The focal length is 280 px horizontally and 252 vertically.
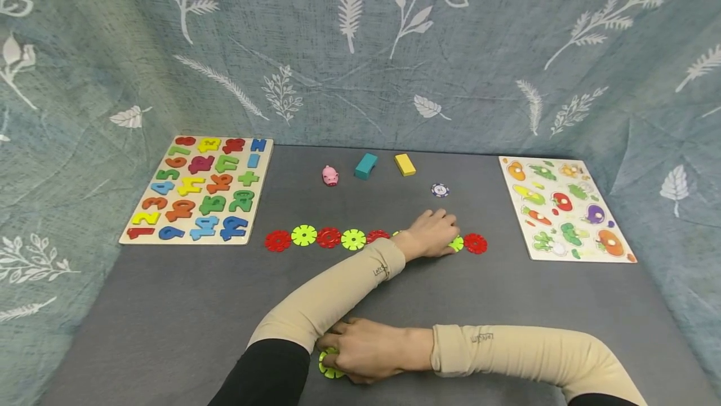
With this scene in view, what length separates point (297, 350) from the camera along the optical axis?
28.8 cm

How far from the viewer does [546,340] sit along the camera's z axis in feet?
1.092

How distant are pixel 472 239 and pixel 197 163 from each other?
23.90 inches

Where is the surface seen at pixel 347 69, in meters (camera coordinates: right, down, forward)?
(-0.046, -0.272, 0.514)

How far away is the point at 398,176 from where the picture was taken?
643mm

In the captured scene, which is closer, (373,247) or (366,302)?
(373,247)

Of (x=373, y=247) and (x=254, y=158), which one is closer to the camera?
(x=373, y=247)

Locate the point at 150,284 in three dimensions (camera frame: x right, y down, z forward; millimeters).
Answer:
(-367, 152, 460)

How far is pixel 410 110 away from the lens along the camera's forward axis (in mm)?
598

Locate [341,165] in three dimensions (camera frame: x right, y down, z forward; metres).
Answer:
(-0.072, -0.094, 0.644)

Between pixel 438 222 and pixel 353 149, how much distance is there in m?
0.310

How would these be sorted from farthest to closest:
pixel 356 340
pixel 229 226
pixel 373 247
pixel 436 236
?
1. pixel 229 226
2. pixel 436 236
3. pixel 373 247
4. pixel 356 340

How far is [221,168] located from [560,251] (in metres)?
0.727

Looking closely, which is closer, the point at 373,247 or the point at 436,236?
the point at 373,247

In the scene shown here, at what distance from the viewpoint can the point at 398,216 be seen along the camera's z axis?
0.583m

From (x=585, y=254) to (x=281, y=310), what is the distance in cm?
58.5

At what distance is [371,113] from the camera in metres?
0.602

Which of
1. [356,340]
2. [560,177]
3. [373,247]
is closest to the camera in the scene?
[356,340]

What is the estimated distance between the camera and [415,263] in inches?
21.05

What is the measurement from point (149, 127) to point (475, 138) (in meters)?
0.697

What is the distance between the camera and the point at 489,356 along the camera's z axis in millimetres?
334

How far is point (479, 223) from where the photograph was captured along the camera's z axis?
589 mm

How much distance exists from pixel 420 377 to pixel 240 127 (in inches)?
25.25
